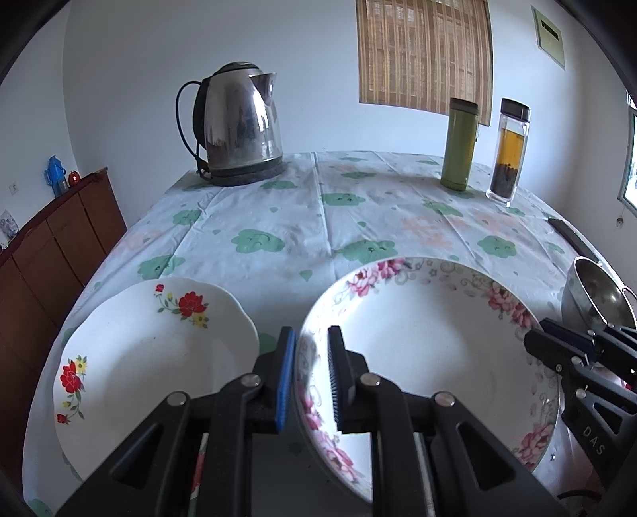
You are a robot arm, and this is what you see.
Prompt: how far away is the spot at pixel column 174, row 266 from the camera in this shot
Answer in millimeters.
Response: around 240 mm

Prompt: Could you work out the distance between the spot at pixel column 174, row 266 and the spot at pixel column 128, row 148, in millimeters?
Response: around 2021 mm

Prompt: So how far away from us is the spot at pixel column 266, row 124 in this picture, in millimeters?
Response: around 401 mm

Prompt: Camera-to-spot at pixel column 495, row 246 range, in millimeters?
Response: around 251 mm

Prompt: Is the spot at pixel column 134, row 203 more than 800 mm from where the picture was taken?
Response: yes

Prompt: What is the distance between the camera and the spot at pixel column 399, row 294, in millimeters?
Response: around 172 mm

